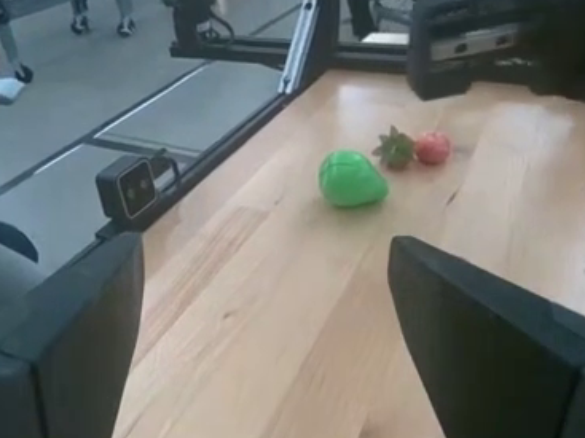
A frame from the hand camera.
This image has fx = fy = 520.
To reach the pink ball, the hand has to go right.
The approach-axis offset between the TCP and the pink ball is 38.6 cm.
